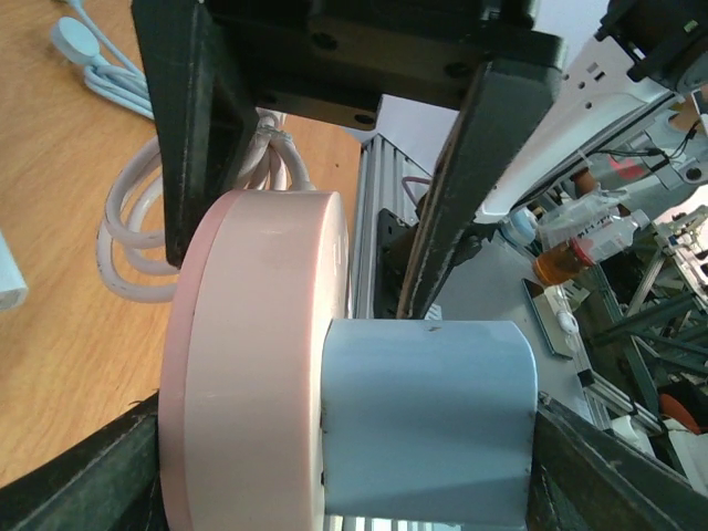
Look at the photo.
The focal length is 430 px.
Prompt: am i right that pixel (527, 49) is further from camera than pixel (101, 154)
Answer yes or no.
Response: No

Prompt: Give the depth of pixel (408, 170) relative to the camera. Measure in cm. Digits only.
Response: 79.2

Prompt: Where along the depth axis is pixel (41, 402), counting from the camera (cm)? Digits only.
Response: 25.5

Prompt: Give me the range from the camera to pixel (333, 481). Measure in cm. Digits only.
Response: 8.6

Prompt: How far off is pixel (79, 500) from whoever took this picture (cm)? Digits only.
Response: 5.8

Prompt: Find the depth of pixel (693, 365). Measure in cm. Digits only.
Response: 332.0

